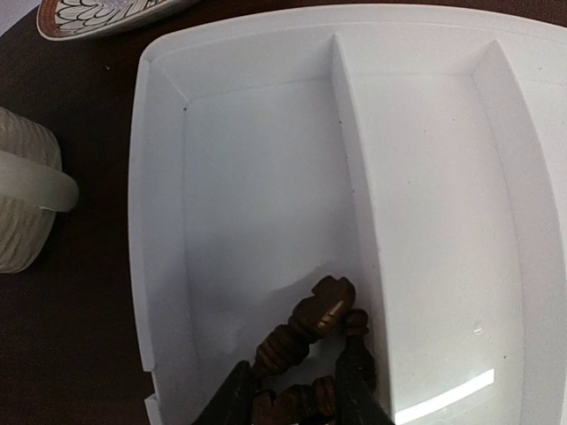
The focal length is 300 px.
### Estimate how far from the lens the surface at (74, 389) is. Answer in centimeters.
12.4 centimetres

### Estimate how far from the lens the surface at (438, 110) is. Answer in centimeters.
12.9 centimetres

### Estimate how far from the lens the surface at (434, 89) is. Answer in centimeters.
13.1 centimetres

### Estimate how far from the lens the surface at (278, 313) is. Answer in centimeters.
12.1 centimetres

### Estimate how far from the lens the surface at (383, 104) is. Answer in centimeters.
13.2 centimetres

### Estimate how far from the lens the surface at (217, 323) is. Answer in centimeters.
12.1 centimetres

